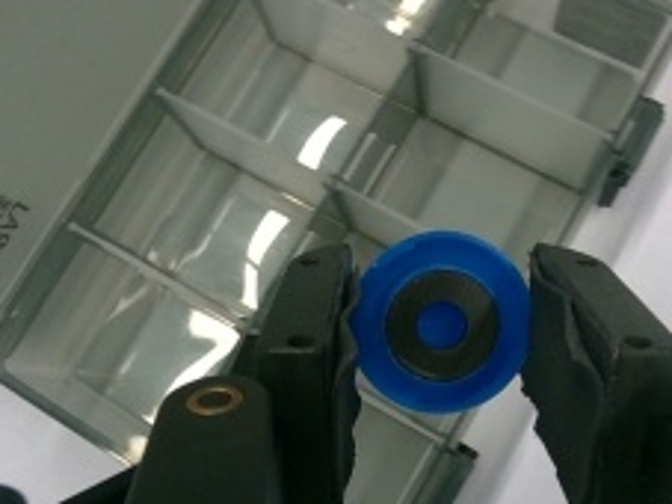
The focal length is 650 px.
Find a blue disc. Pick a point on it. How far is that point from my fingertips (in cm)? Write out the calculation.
Where the fingertips would meet: pixel (428, 298), depth ~ 10.8 cm
Blue disc: pixel (439, 321), depth ~ 9.6 cm
Ahead = object depth - fingertip depth = 9.6 - 10.8 = -1.2 cm
Right of the fingertips ~ 0.1 cm
Down from the fingertips ~ 0.4 cm
Total distance = sqrt(ahead**2 + right**2 + down**2) = sqrt((-1.2)**2 + 0.1**2 + 0.4**2) = 1.3 cm
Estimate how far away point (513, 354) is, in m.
0.095
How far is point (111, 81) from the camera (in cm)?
23.8
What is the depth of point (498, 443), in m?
0.210
